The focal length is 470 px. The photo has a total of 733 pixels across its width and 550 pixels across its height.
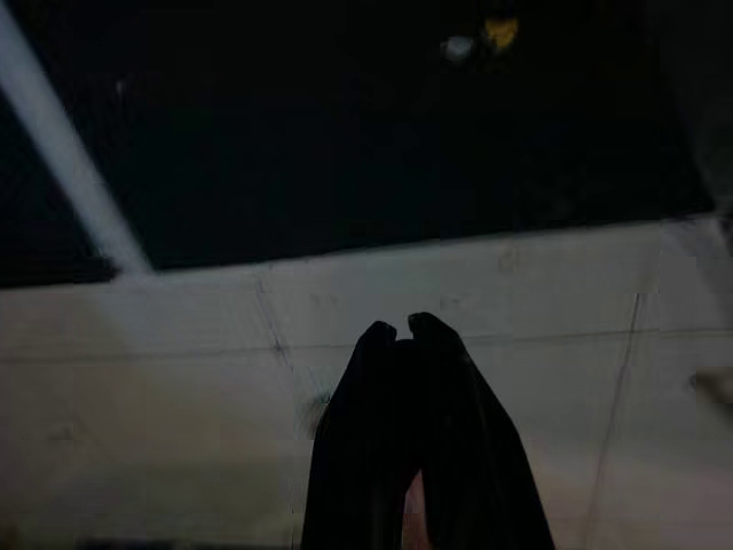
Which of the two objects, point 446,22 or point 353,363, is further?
point 446,22

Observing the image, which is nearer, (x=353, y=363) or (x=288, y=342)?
(x=353, y=363)

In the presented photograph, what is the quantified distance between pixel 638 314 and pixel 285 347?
1.583ft

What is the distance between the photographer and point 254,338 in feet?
2.277

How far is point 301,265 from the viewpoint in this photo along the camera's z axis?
598mm

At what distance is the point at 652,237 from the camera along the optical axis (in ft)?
1.672

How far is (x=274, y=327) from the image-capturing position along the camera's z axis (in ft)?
2.212

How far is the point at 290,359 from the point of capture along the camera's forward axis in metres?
0.712

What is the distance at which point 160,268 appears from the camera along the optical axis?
64.4 cm

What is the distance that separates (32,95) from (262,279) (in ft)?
1.071

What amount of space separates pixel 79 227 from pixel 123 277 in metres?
0.090

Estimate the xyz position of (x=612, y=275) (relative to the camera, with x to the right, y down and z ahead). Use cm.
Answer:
(28.6, 0.6, 54.8)

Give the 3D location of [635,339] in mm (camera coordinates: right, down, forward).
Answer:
(346, 90, 604)

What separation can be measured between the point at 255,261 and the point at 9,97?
12.66 inches

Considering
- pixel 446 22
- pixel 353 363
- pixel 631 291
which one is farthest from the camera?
pixel 631 291

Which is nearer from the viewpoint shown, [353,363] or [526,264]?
[353,363]

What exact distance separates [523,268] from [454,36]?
27.2 centimetres

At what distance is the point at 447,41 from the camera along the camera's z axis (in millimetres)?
412

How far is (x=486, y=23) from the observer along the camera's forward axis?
40.1 cm

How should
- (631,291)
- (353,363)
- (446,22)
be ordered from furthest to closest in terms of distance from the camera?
(631,291) > (446,22) > (353,363)

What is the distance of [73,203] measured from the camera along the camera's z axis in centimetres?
59.3

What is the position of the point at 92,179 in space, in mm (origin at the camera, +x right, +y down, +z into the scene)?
(-342, -112, 568)

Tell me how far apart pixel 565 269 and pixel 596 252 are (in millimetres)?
39
